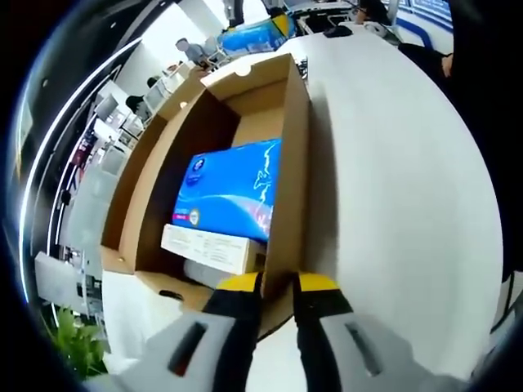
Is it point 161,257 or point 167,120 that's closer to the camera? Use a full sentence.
Of point 161,257 and point 167,120, the camera is closer to point 161,257.
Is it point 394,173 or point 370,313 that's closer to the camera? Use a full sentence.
Of point 394,173 and point 370,313, the camera is closer to point 370,313.
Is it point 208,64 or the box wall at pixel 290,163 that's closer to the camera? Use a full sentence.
Of point 208,64 and the box wall at pixel 290,163, the camera is closer to the box wall at pixel 290,163.
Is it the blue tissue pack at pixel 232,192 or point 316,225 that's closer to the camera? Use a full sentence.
Of the blue tissue pack at pixel 232,192 and point 316,225, the camera is closer to the blue tissue pack at pixel 232,192.
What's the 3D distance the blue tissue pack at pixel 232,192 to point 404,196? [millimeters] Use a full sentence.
A straight line from the blue tissue pack at pixel 232,192 to point 404,196 would be 167 mm long.
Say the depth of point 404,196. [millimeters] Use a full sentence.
The distance from the camera to point 404,196 is 137 mm.
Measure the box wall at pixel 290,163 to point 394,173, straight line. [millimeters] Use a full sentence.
A string stretched from the box wall at pixel 290,163 to point 394,173 would measure 120 mm.
